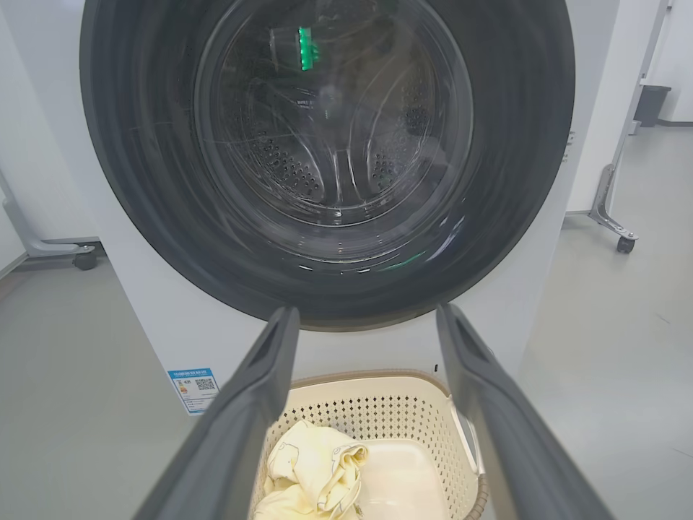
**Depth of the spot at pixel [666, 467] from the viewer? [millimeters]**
504

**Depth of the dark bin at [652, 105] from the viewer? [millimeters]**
2647

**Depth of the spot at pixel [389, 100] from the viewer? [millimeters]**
425

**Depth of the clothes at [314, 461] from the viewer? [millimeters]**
441

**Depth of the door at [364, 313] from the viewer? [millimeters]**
471

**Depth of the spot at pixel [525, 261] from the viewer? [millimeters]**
498

